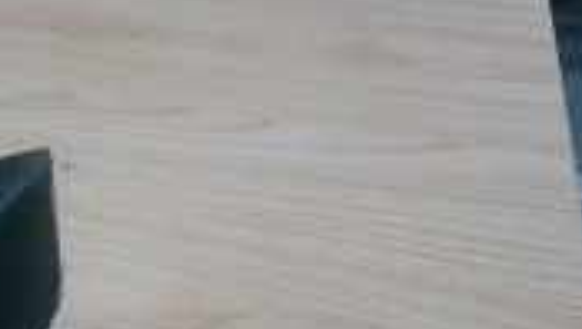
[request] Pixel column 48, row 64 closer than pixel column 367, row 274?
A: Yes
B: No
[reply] B
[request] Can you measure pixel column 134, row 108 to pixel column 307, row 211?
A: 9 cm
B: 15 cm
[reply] A
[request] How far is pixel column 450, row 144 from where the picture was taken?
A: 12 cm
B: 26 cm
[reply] B
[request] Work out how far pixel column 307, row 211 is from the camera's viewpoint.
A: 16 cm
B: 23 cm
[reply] B
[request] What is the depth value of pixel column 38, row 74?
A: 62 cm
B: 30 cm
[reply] B
